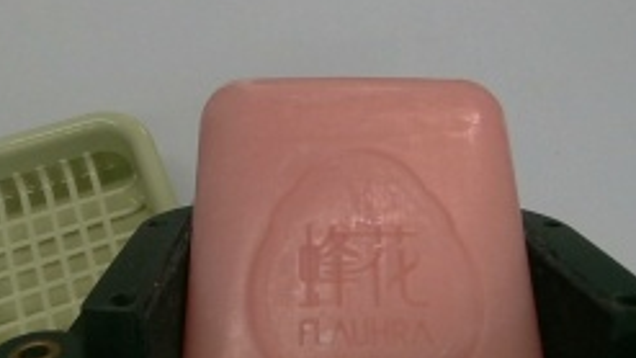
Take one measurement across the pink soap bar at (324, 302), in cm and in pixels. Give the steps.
Actual span ~ 4.5 cm
Opposite edges: (189, 302), (531, 302)
Apparent span = 531 - 189 = 342 px
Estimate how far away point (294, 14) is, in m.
0.287
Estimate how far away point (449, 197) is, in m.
0.075
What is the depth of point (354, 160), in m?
0.076
